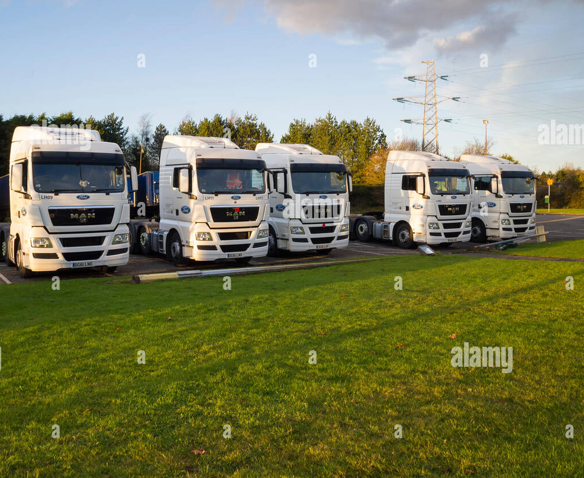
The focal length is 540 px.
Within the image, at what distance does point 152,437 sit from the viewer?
4.05m

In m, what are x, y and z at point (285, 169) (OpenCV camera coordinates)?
(-0.21, -2.25, 17.65)

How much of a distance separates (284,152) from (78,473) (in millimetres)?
15459

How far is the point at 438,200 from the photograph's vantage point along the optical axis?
66.0 feet

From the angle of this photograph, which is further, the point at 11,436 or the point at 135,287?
the point at 135,287

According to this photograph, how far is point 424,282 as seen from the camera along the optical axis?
38.1 feet

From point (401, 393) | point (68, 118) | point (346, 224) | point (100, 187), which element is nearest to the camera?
point (401, 393)

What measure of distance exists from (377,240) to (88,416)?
20204 millimetres

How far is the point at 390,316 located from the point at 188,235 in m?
8.57

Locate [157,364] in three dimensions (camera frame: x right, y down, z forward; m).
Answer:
(-1.43, 1.34, 5.86)

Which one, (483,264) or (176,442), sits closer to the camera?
(176,442)

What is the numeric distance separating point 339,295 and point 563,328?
4124mm

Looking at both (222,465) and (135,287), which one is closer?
(222,465)

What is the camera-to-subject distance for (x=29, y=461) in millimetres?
3730

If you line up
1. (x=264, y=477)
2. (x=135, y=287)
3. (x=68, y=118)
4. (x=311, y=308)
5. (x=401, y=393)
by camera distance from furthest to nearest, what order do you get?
(x=68, y=118)
(x=135, y=287)
(x=311, y=308)
(x=401, y=393)
(x=264, y=477)

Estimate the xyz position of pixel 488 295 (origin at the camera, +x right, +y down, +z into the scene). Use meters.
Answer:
(3.58, 1.02, 9.74)

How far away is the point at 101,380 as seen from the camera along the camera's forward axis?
537cm

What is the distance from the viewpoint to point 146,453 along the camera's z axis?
381 cm

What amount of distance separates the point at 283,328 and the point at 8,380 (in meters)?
3.34

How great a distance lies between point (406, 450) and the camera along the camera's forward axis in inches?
148

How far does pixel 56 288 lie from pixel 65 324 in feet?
13.7

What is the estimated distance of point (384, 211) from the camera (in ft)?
75.7

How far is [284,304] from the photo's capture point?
927 centimetres
